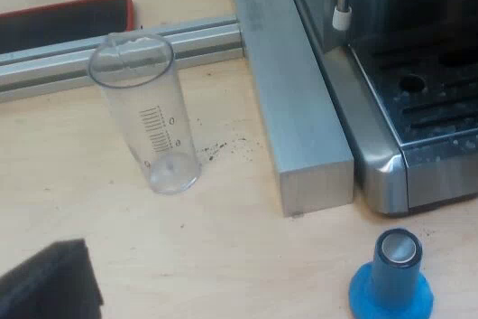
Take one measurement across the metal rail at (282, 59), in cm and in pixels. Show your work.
Real span ~ 5.0 cm
Edges: (250, 67), (312, 52)
Span in the image = sqrt((312 - 250)**2 + (67 - 52)**2) = 64 px
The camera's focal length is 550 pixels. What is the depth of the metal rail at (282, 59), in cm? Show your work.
Depth = focal length * real span / span in the image = 550 * 5.0 / 64 = 43.0 cm
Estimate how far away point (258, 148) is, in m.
0.43
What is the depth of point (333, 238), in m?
0.37
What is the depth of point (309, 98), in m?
0.39
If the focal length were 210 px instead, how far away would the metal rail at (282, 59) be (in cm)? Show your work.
Depth = focal length * real span / span in the image = 210 * 5.0 / 64 = 16.4 cm
